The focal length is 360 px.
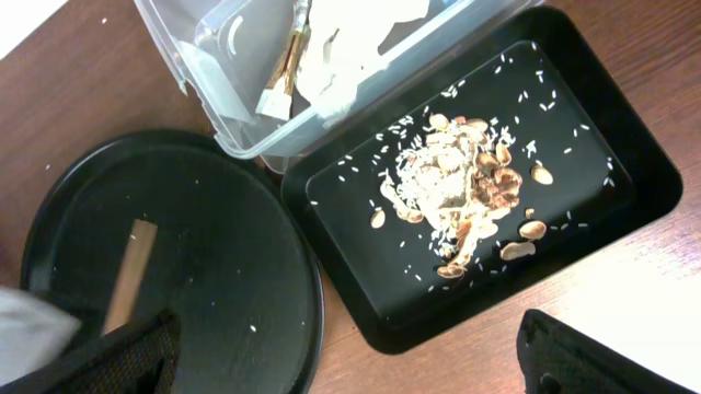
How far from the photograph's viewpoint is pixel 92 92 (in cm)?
41.3

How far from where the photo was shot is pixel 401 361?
33.7 centimetres

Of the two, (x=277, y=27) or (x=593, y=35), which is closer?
(x=593, y=35)

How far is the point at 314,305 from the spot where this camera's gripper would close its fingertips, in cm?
27.0

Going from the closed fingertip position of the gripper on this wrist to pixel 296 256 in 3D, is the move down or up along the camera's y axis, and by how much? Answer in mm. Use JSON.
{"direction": "down", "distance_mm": 25}

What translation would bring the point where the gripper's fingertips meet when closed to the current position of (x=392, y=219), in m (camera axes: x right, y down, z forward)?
(0.043, -0.013, 0.240)

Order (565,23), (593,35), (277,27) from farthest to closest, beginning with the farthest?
(277,27)
(593,35)
(565,23)

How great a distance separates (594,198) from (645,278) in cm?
7.8

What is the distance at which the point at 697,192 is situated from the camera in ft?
0.940

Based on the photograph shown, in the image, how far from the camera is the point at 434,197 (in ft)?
1.044

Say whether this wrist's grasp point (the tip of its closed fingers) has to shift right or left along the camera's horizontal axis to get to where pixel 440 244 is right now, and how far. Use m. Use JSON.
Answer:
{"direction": "right", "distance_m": 0.086}

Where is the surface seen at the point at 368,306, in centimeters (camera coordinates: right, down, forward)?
(2.0, 10.4, 33.6)

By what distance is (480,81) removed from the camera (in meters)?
0.319

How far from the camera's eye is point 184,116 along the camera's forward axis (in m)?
0.387

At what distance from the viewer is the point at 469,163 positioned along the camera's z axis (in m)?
0.309

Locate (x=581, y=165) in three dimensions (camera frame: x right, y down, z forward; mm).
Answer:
(200, -26, 302)

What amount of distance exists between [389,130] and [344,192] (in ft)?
0.237

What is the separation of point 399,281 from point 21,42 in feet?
1.754

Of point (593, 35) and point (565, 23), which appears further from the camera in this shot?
point (593, 35)

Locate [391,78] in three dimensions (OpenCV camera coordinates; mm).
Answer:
(34, -92, 277)

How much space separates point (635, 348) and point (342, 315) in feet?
0.830

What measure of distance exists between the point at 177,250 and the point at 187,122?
0.140 m

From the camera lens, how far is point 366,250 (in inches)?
13.44

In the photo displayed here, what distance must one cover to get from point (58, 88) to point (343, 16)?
0.363 m

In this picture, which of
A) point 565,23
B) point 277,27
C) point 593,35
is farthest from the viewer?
point 277,27

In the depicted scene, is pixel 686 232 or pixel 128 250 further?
pixel 128 250

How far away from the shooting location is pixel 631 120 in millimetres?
267
